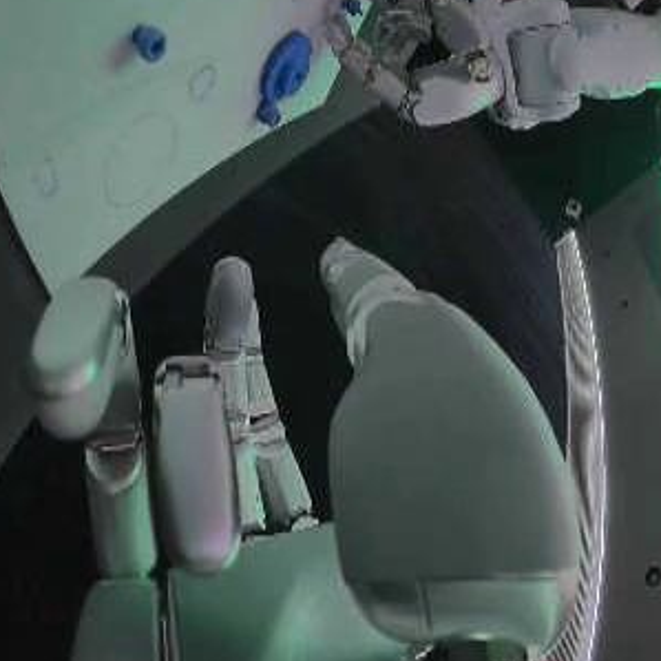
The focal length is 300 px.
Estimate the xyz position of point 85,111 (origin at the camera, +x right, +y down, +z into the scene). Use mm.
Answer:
(-126, -95, 108)

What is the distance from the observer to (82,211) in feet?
0.485

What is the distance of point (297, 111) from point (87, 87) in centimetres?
29.8

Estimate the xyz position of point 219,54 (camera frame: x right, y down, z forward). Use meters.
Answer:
(-0.076, -0.159, 0.170)

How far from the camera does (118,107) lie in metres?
0.127

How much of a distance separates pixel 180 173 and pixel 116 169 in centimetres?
7.6

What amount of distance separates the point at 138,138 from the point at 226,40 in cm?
8.2

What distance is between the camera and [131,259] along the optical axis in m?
0.254

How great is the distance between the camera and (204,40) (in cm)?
14.9

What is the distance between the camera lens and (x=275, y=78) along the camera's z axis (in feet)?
0.774

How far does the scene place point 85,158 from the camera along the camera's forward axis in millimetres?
126

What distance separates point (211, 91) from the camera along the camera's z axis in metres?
0.192

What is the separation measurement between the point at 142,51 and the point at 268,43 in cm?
14.4

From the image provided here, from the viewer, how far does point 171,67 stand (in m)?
0.142

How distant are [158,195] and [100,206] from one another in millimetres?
62

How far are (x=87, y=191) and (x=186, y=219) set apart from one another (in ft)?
0.578

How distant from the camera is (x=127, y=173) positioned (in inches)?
6.63

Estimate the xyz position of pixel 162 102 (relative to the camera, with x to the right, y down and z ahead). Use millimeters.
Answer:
(-108, -122, 156)
